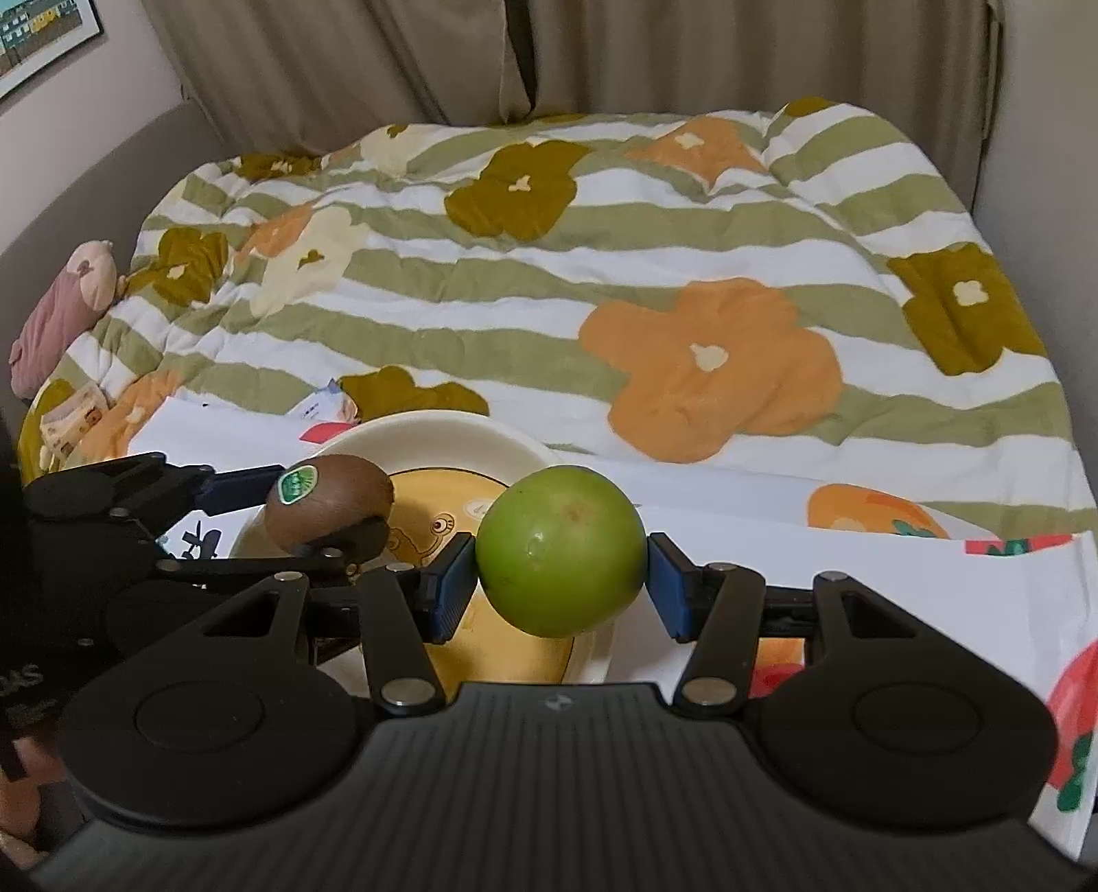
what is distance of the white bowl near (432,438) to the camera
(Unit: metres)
0.26
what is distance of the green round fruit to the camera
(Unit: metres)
0.12
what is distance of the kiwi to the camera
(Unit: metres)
0.20
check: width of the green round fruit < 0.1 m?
Yep.
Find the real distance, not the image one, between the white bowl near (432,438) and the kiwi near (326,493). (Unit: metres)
0.07
